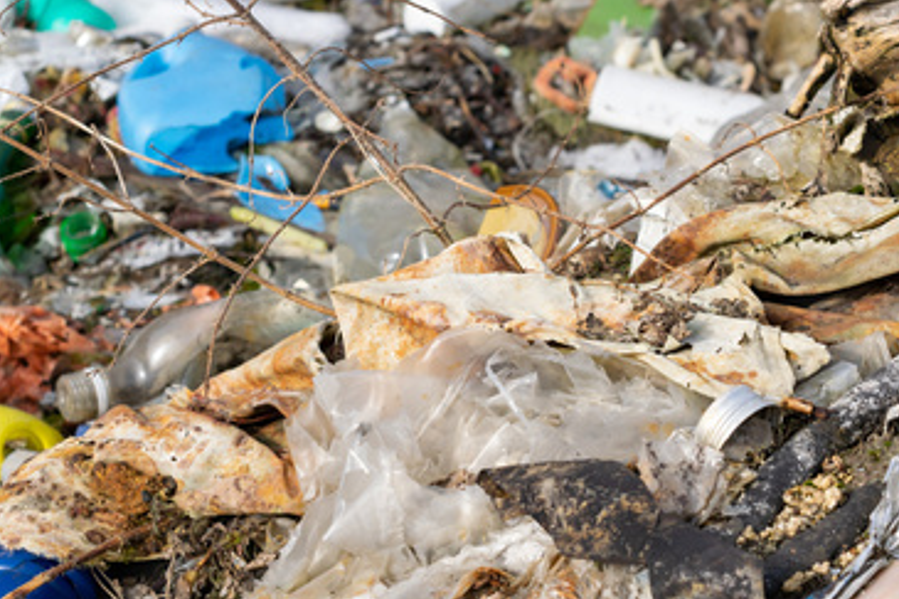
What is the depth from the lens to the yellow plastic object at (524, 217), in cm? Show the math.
Opposite edges: (484, 212), (557, 241)
Real size across the view ≈ 23.7 cm
Size in pixels = √((557 − 484)² + (241 − 212)²) = 79 px
Focal length ≈ 980 px
Depth = focal length × real size / size in pixels = 980 × 23.7 / 79 = 294.0 cm
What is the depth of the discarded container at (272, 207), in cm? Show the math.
Opposite edges: (236, 175), (323, 218)
Real size across the view ≈ 36.4 cm
Size in pixels = √((323 − 236)² + (218 − 175)²) = 97 px
Depth = focal length × real size / size in pixels = 980 × 36.4 / 97 = 367.8 cm
